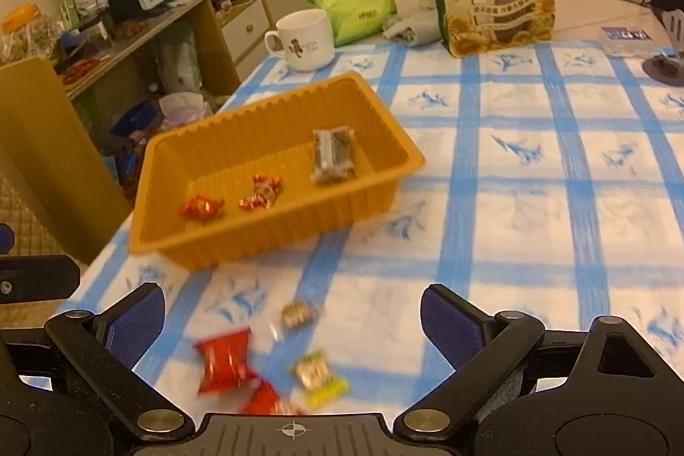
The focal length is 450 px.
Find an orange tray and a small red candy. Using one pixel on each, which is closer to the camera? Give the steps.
Orange tray: pixel (211, 157), depth ≈ 55.7 cm
Small red candy: pixel (225, 354), depth ≈ 32.1 cm
Depths: 32.1 < 55.7
Closer: small red candy
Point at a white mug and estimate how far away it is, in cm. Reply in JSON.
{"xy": [305, 36], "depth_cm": 68.4}
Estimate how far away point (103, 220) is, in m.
1.107
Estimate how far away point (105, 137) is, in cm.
128.4
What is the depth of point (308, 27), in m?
0.674
